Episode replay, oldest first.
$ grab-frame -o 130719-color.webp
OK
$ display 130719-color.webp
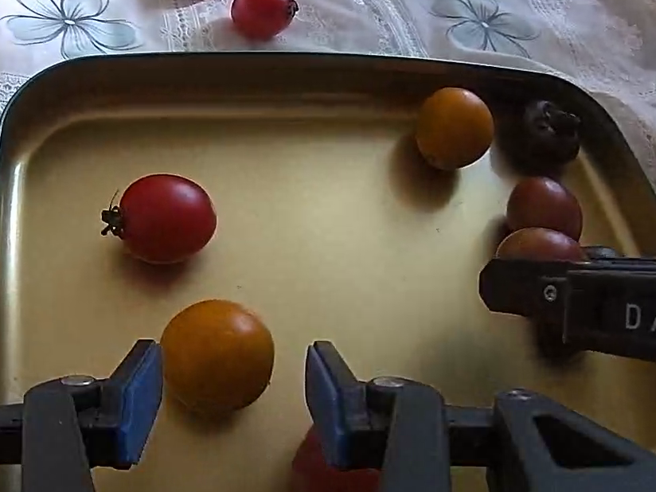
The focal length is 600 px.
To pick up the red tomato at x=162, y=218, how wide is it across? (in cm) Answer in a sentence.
It measures about 3.7 cm.
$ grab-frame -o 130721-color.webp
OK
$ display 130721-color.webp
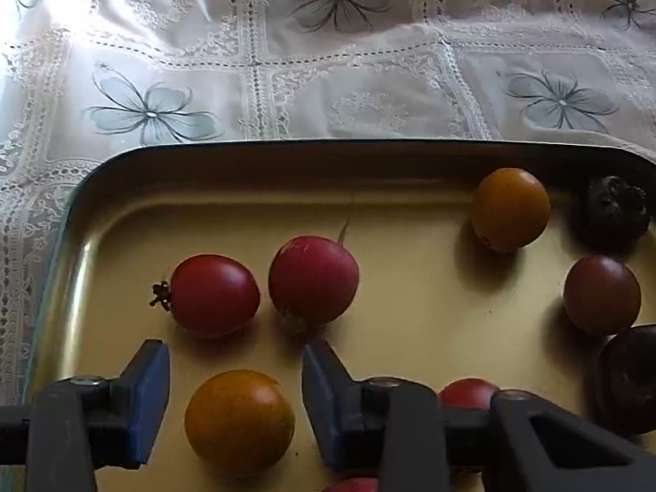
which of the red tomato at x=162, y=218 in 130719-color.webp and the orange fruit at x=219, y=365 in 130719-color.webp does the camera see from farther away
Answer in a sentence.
That would be the red tomato.
